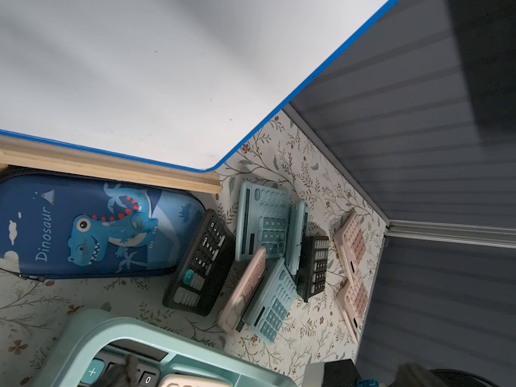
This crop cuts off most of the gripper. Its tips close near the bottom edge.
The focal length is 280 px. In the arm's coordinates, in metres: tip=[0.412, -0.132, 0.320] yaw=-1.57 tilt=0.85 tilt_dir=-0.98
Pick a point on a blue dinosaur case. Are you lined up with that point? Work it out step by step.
Blue dinosaur case: pixel (54, 224)
Where the gripper would land if it went straight down: (87, 266)
Gap right in the picture ≈ -0.028 m
Gap up in the picture ≈ 0.042 m
Picture right, in the arm's axes = (cos(yaw), sin(yaw)) = (cos(-1.57), sin(-1.57)) = (0.001, -1.000)
Picture up, in the arm's axes = (-sin(yaw), cos(yaw)) = (1.000, 0.001)
Move = gap right · picture right + gap up · picture up = -0.028 · (0.001, -1.000) + 0.042 · (1.000, 0.001) = (0.042, 0.028) m
New position = tip + move = (0.412, -0.132) + (0.042, 0.028) = (0.454, -0.104) m
Distance to move = √(0.042² + 0.028²) = 0.050 m
Lined up (within 0.02 m)? 0.050 ≥ 0.02, so no
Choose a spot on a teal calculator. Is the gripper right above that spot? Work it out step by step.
Teal calculator: pixel (266, 311)
Where the gripper would land if it went straight down: (87, 266)
Gap right in the picture ≈ 0.262 m
Gap up in the picture ≈ -0.107 m
Picture right, in the arm's axes = (cos(yaw), sin(yaw)) = (cos(-1.57), sin(-1.57)) = (0.001, -1.000)
Picture up, in the arm's axes = (-sin(yaw), cos(yaw)) = (1.000, 0.001)
Move = gap right · picture right + gap up · picture up = 0.262 · (0.001, -1.000) + (-0.107) · (1.000, 0.001) = (-0.107, -0.262) m
New position = tip + move = (0.412, -0.132) + (-0.107, -0.262) = (0.305, -0.394) m
Distance to move = √((-0.107)² + (-0.262)²) = 0.283 m
Lined up (within 0.02 m)? 0.283 ≥ 0.02, so no
